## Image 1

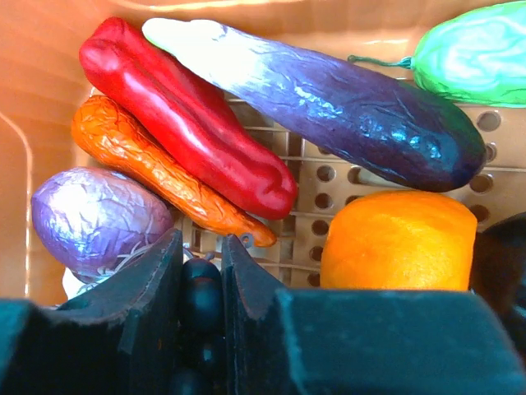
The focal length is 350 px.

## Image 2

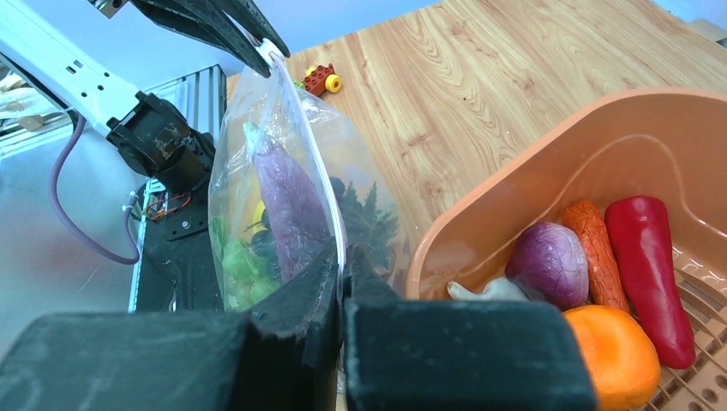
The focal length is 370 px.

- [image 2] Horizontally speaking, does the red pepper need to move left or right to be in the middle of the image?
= left
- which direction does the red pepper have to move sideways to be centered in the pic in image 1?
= right
